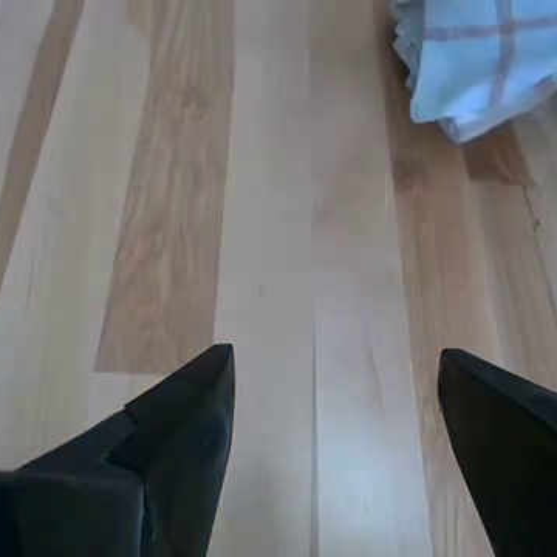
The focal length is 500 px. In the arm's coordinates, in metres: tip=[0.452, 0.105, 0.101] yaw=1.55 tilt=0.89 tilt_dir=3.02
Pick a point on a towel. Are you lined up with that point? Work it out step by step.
Towel: at (491, 53)
Spot straight below the gripper: (285, 457)
Gap right in the picture ≈ 0.094 m
Gap up in the picture ≈ 0.184 m
Picture right, in the arm's axes = (cos(yaw), sin(yaw)) = (cos(1.55), sin(1.55)) = (0.021, 1.000)
Picture up, in the arm's axes = (-sin(yaw), cos(yaw)) = (-1.000, 0.021)
Move = gap right * picture right + gap up * picture up = 0.094 * (0.021, 1.000) + 0.184 * (-1.000, 0.021) = (-0.182, 0.098) m
New position = tip + move = (0.452, 0.105) + (-0.182, 0.098) = (0.270, 0.203) m
Length of the move = sqrt((-0.182)^2 + 0.098^2) = 0.207 m
Lined up (within 0.02 m)? 0.207 >= 0.02, so no
